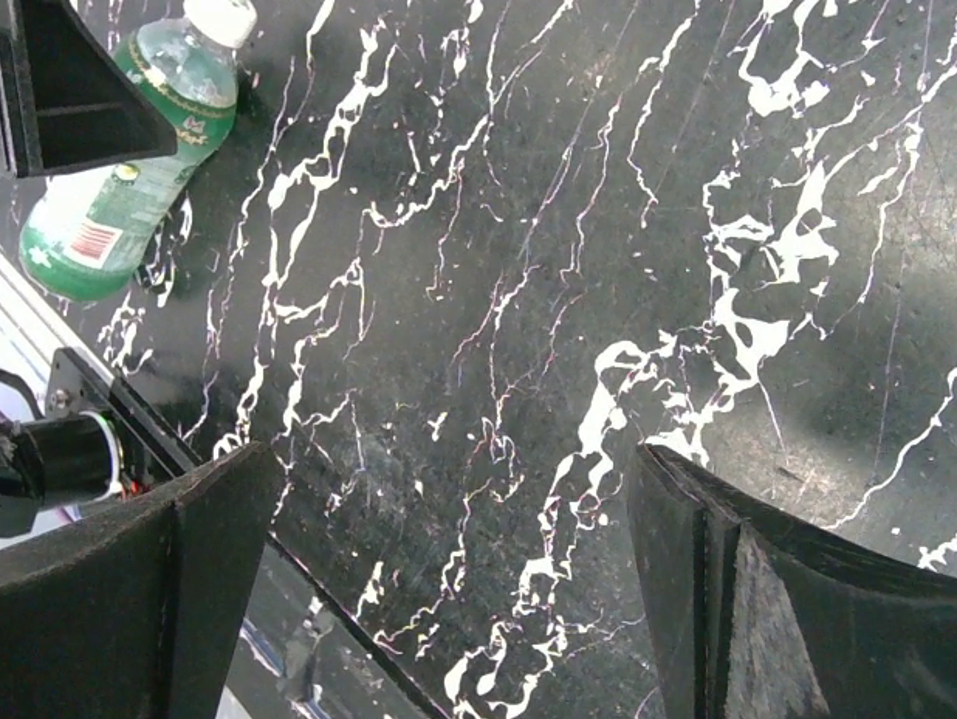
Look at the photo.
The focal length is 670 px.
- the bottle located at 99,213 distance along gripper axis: 23.3 cm
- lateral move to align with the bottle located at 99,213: left by 20.5 cm
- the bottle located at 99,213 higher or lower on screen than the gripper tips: higher
